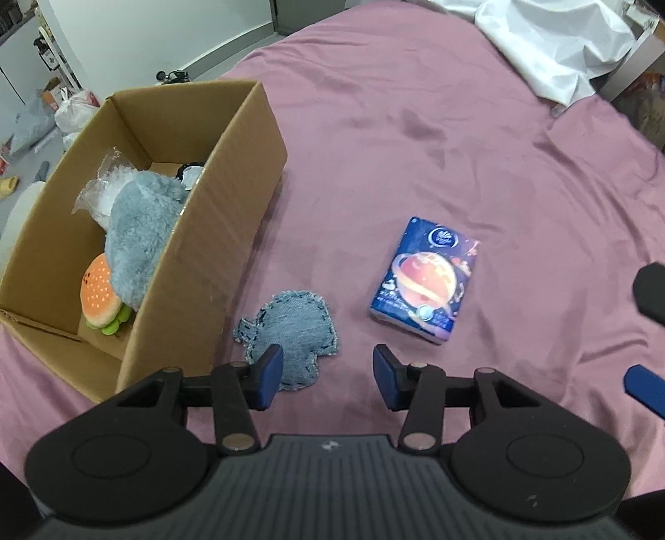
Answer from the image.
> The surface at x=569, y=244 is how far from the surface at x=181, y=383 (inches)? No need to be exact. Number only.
11
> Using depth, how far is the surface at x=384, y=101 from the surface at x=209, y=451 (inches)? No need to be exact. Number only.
12
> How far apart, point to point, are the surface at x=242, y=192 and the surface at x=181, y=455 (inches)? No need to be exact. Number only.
6
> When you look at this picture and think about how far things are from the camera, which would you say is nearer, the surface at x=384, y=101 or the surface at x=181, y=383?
surface at x=181, y=383
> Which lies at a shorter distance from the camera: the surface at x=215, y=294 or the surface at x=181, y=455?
surface at x=181, y=455
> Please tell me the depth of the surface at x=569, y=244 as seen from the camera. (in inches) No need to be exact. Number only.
8
